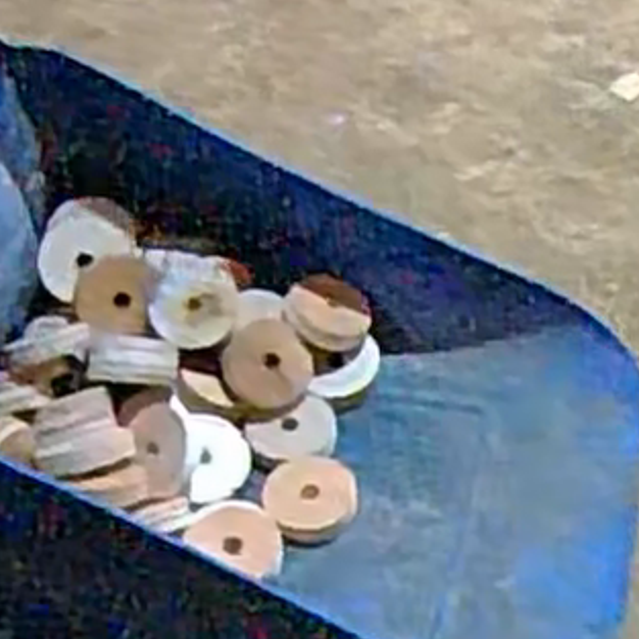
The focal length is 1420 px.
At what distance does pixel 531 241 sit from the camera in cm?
96.3

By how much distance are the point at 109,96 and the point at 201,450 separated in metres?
0.211

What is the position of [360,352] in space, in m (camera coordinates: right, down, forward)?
(0.025, 0.019, 0.854)

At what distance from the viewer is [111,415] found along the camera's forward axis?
2.606ft

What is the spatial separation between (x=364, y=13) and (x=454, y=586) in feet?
1.706

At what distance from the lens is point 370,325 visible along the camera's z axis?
858 mm

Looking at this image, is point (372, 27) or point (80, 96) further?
point (372, 27)

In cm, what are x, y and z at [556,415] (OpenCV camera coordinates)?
(14.0, 5.7, 83.3)

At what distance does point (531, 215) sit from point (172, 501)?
13.57 inches

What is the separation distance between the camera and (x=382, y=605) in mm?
768

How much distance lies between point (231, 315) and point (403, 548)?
0.552ft

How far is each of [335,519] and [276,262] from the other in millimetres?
165

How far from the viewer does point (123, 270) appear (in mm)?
830

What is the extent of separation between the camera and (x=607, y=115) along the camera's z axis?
103.8 cm

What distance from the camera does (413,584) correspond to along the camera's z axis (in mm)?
775

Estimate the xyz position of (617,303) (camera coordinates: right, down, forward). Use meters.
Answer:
(0.193, -0.010, 0.907)

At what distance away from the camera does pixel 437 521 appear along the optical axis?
799mm

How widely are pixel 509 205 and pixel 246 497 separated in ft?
1.011

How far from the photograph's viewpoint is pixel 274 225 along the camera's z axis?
2.827 ft
